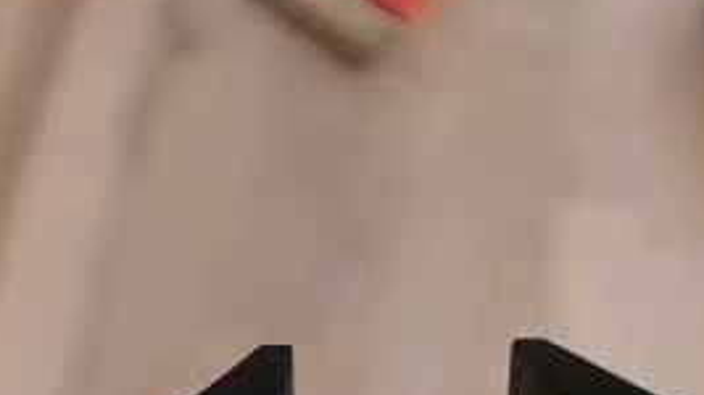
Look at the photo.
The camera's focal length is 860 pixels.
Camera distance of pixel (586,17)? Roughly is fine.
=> Close to 44 cm.
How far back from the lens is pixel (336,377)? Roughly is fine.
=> 33 cm.
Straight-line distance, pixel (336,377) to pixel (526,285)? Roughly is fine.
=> Approximately 9 cm.
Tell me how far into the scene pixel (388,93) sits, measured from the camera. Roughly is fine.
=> 41 cm from the camera.
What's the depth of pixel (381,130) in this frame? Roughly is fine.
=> 39 cm.
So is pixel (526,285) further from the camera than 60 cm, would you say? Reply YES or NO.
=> NO.
